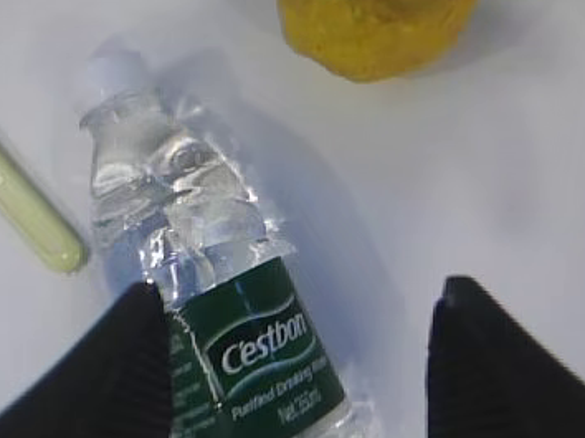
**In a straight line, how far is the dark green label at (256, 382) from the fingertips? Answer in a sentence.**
Right now, the dark green label at (256, 382) is 15.2 cm from the gripper tips.

